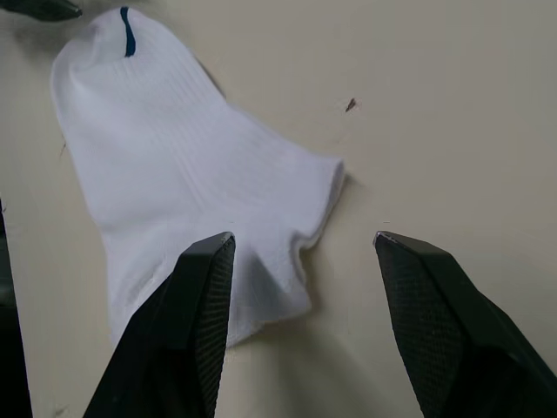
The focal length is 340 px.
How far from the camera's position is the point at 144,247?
0.424 ft

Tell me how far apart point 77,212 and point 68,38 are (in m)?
0.15

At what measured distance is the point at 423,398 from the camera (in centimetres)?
6.9

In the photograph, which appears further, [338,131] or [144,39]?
[144,39]

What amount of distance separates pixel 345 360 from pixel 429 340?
0.04 metres

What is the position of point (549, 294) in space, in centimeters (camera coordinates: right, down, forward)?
(7.5, 2.4, 9.3)

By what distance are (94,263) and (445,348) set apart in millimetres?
133

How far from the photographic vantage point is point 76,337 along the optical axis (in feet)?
0.42

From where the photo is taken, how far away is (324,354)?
10.1 cm

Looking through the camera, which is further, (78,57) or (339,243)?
(78,57)

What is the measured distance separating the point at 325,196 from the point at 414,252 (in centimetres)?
4.6

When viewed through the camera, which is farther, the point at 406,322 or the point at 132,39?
the point at 132,39

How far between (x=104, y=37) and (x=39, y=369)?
0.19 m

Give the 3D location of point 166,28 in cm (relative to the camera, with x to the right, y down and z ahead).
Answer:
(-6.6, -10.7, 20.0)

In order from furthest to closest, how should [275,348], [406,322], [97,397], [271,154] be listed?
[271,154]
[275,348]
[406,322]
[97,397]

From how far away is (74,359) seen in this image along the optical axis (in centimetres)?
12.4

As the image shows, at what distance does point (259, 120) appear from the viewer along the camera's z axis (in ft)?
0.49

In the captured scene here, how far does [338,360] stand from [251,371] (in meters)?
0.03

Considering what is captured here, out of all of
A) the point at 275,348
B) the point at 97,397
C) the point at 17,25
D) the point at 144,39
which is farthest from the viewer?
the point at 17,25

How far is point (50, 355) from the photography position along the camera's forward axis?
128 mm

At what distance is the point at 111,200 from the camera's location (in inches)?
5.79

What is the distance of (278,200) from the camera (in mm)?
116

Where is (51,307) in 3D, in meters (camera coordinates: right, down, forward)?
(-0.092, 0.040, 0.137)
